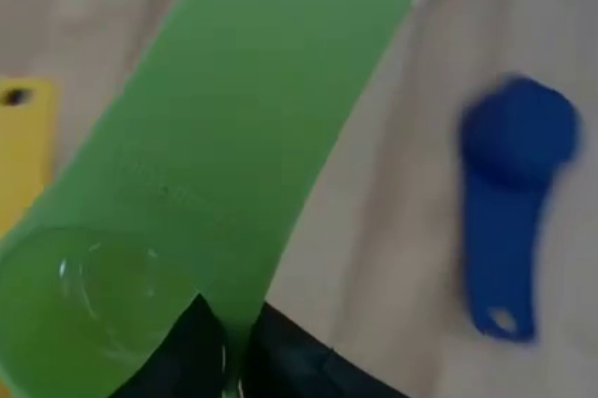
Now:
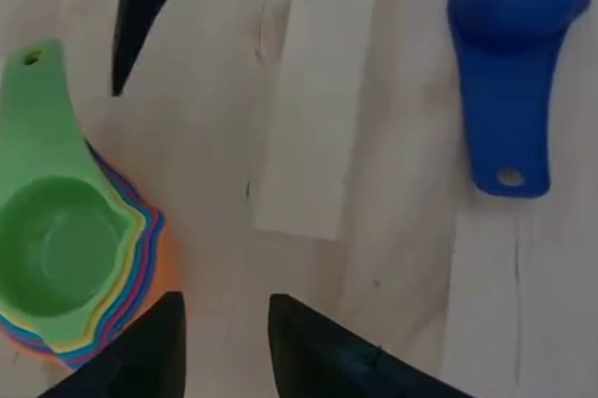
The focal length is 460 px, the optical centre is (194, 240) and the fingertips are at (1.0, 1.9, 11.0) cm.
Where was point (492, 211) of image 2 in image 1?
[482, 348]
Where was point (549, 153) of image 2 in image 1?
[533, 296]
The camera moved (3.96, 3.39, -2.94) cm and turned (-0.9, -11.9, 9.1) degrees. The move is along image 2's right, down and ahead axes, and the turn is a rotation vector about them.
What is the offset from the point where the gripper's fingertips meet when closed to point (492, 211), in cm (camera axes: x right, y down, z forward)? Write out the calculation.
In image 1: (482, 348)
Lens distortion: small
With the camera's turn undone = (482, 348) rotated by (0.9, 11.9, -9.1) degrees = (653, 296)
Parallax in x = 653 - 492 = 161 px
Pixels from centre = 653 - 194 = 459 px
Depth = (focal length * move right - pixels from centre * move ahead) / parallax = (460 * 3.96 - 459 * (-2.94)) / 161 = (1821.6 - (-1349.46)) / 161 = 3171.06 / 161 = 19.7 cm
Right of the camera ~ 13.0 cm
Down from the camera ~ -1.3 cm
Offset = (right, down, depth) - fingertips = (13.0, -1.3, 19.7) - (1.0, 1.9, 11.0) = (12.0, -3.2, 8.7) cm
Between the fingers? no
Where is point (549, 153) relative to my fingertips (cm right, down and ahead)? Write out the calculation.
In image 1: (533, 296)
Lens distortion: small
With the camera's turn undone = (533, 296) rotated by (0.9, 11.9, -9.1) degrees = (715, 225)
Parallax in x = 715 - 549 = 166 px
Pixels from centre = 715 - 194 = 521 px
Depth = (focal length * move right - pixels from centre * move ahead) / parallax = (460 * 3.96 - 521 * (-2.94)) / 166 = (1821.6 - (-1531.74)) / 166 = 3353.34 / 166 = 20.2 cm
Right of the camera ~ 15.8 cm
Down from the camera ~ -3.9 cm
Offset = (right, down, depth) - fingertips = (15.8, -3.9, 20.2) - (1.0, 1.9, 11.0) = (14.8, -5.8, 9.2) cm
Between the fingers? no
